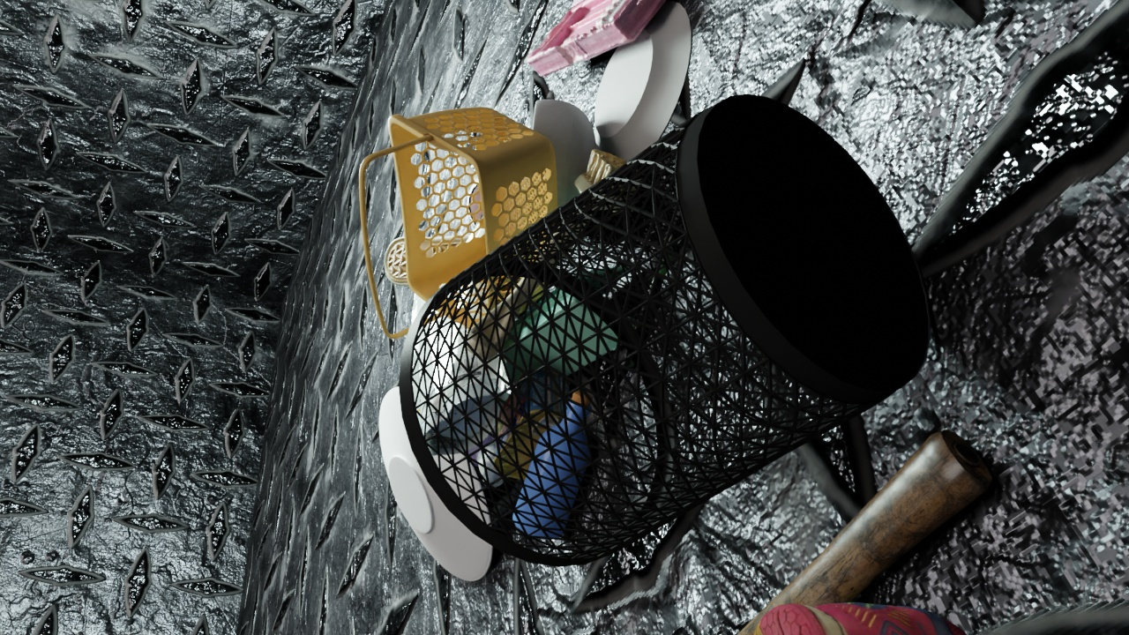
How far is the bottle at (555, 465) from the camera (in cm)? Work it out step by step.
Edge pixels: (581, 393), (530, 536)
Real span across the line of sight ≈ 13.4 cm
Apparent span = sqrt((581 - 530)^2 + (536 - 393)^2) = 152 px
Focal length ≈ 810 px
Depth = focal length * real span / apparent span = 810 * 13.4 / 152 = 71.4 cm
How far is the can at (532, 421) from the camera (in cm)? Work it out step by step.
Edge pixels: (549, 369), (512, 478)
Real span across the line of sight ≈ 11.0 cm
Apparent span = sqrt((549 - 512)^2 + (478 - 369)^2) = 115 px
Depth = focal length * real span / apparent span = 810 * 11.0 / 115 = 77.5 cm
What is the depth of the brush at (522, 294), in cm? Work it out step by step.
Edge pixels: (611, 153), (476, 354)
Real span across the line of sight ≈ 19.9 cm
Apparent span = sqrt((611 - 476)^2 + (354 - 153)^2) = 242 px
Depth = focal length * real span / apparent span = 810 * 19.9 / 242 = 66.6 cm
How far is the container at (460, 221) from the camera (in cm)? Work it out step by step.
Edge pixels: (397, 115), (397, 338)
Real span across the line of sight ≈ 19.7 cm
Apparent span = 338 - 115 = 223 px
Depth = focal length * real span / apparent span = 810 * 19.7 / 223 = 71.6 cm
